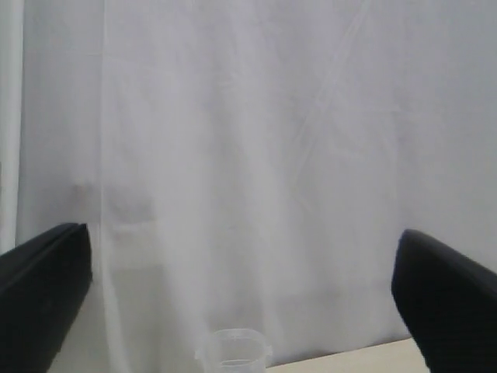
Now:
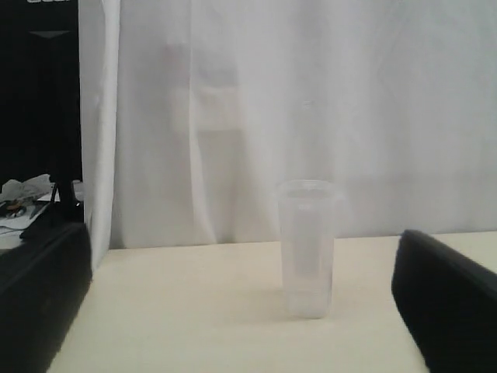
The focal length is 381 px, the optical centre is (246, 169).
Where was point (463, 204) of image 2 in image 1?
[386, 312]
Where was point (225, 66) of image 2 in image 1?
[141, 201]
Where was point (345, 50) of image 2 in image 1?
[261, 176]
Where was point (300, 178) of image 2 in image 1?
[228, 306]
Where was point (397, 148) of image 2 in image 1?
[320, 264]
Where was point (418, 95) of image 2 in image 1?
[332, 213]
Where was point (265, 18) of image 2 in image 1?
[181, 152]
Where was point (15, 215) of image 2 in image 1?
out of view
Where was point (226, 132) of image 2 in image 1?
[144, 269]
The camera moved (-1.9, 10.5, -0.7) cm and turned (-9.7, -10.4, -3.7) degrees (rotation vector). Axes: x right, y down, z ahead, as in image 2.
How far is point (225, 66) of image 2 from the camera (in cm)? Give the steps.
In image 1: (141, 201)
Lens distortion: small
Without the rotation = (141, 201) rotated by (9.7, 10.4, 3.7) degrees = (213, 132)
Parallax in y = 132 - 66 = 66 px
Pixels from centre = 132 - 169 = -37 px
Depth = (focal length · move down - pixels from centre · move ahead) / parallax = (381 · 10.5 - (-37) · (-0.7)) / 66 = (4000.5 - 25.9) / 66 = 3974.6 / 66 = 60.2 cm
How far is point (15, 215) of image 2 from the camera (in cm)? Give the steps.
In image 1: out of view, so can't triangulate
Depth ≈ 87.3 cm
